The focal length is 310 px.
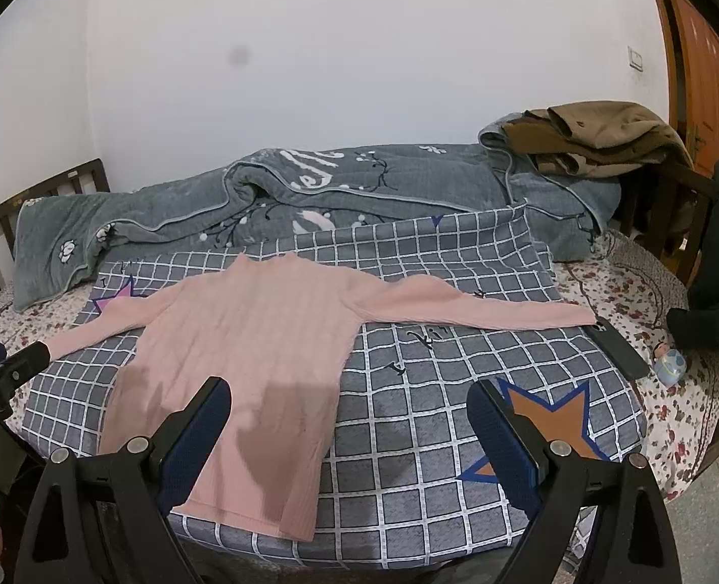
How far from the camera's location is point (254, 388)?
0.343 meters

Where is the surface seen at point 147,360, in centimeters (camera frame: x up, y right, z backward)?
(-10.3, -31.8, -38.4)

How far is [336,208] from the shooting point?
0.672 m

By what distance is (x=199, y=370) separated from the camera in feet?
1.206

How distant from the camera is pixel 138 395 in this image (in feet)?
1.082

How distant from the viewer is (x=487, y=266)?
1.942 feet

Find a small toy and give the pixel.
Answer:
(669, 364)

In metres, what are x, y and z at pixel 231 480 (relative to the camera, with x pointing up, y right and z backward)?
(-0.198, -0.133, -0.264)

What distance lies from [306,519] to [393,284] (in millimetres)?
389

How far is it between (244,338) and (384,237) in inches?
13.67

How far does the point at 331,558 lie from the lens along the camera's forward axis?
218 mm

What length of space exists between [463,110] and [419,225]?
562 millimetres

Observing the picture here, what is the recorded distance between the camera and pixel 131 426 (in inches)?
11.59

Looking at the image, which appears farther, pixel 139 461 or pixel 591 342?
pixel 591 342

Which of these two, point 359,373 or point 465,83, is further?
point 465,83

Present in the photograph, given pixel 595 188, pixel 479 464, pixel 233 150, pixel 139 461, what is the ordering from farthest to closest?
1. pixel 233 150
2. pixel 595 188
3. pixel 479 464
4. pixel 139 461

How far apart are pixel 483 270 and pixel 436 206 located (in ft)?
0.564

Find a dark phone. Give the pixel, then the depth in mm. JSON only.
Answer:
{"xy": [616, 345], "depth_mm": 356}

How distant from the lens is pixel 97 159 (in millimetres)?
906
